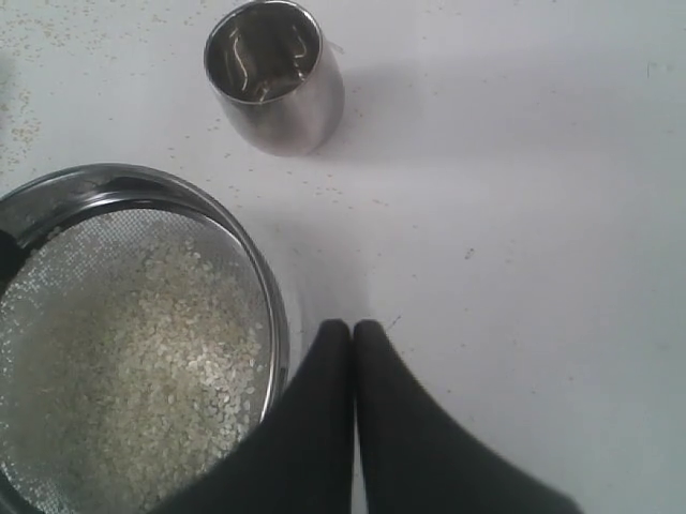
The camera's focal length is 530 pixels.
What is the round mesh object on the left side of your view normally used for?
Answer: Straining or sifting food
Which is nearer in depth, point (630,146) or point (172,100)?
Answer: Point (630,146).
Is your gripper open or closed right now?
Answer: The gripper is closed, with its two dark fingers together.
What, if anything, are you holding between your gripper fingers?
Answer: Nothing
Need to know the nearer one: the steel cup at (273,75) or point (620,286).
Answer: Point (620,286).
